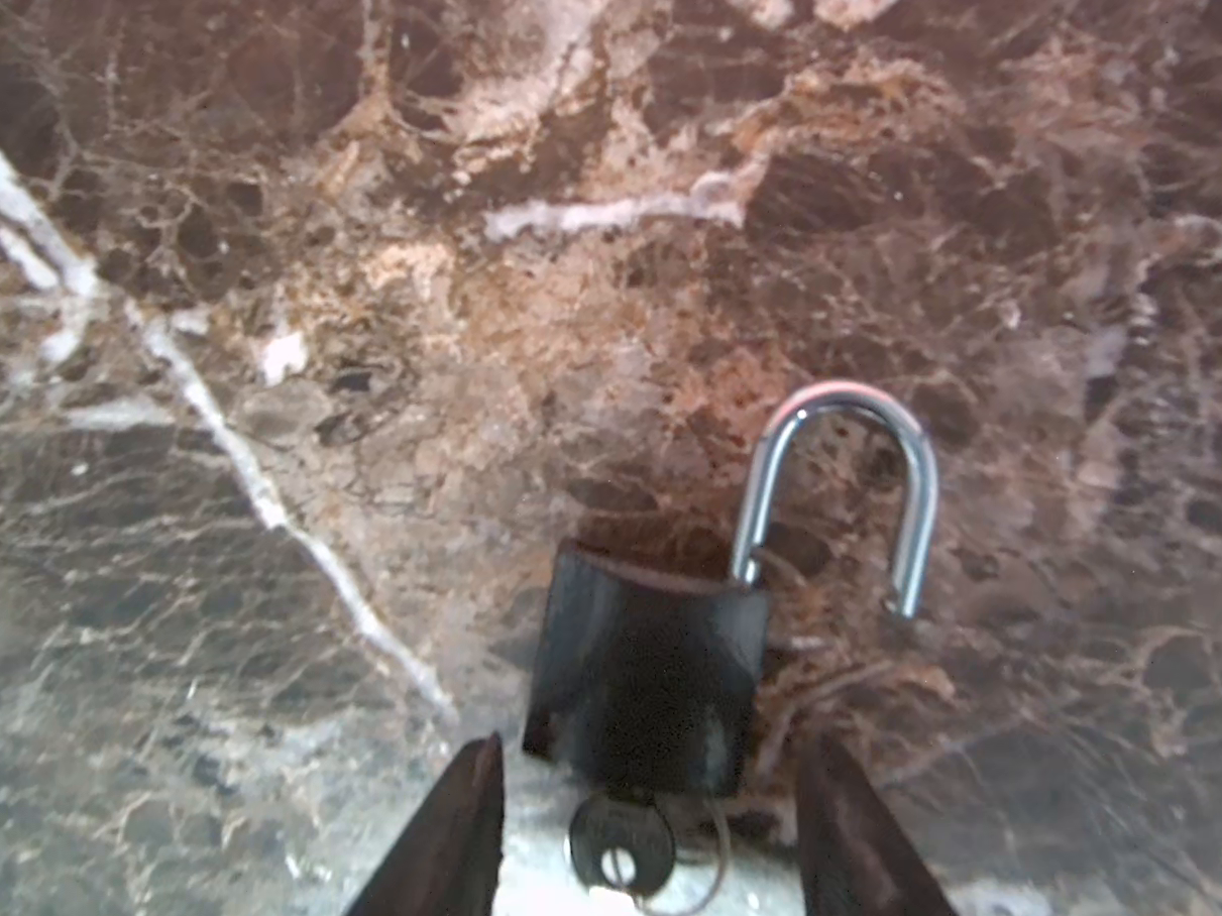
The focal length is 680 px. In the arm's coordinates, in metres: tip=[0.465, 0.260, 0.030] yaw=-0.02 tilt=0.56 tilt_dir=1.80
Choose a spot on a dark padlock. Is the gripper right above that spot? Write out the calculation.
Dark padlock: at (645, 669)
Spot straight below the gripper: (639, 766)
Error right in the image ≈ 0.001 m
Error up in the image ≈ 0.012 m
Image right, in the arm's axes = (cos(yaw), sin(yaw)) = (cos(-0.02), sin(-0.02)) = (1.000, -0.020)
Image up, in the arm's axes = (-sin(yaw), cos(yaw)) = (0.020, 1.000)
Move = error right × image right + error up × image up = 0.001 × (1.000, -0.020) + 0.012 × (0.020, 1.000) = (0.001, 0.012) m
Goal = tip + move = (0.465, 0.260) + (0.001, 0.012) = (0.466, 0.272) m
Length of the move = √(0.001² + 0.012²) = 0.012 m
Lined up (within 0.02 m)? 0.012 < 0.02, so yes
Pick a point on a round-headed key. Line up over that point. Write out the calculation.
Round-headed key: at (622, 843)
Spot straight below the gripper: (639, 766)
Error right in the image ≈ -0.004 m
Error up in the image ≈ -0.014 m
Image right, in the arm's axes = (cos(yaw), sin(yaw)) = (cos(-0.02), sin(-0.02)) = (1.000, -0.020)
Image up, in the arm's axes = (-sin(yaw), cos(yaw)) = (0.020, 1.000)
Move = error right × image right + error up × image up = -0.004 × (1.000, -0.020) + (-0.014) × (0.020, 1.000) = (-0.004, -0.014) m
Goal = tip + move = (0.465, 0.260) + (-0.004, -0.014) = (0.461, 0.246) m
Length of the move = √((-0.004)² + (-0.014)²) = 0.015 m
Lined up before moving (within 0.02 m)? 0.015 < 0.02, so yes
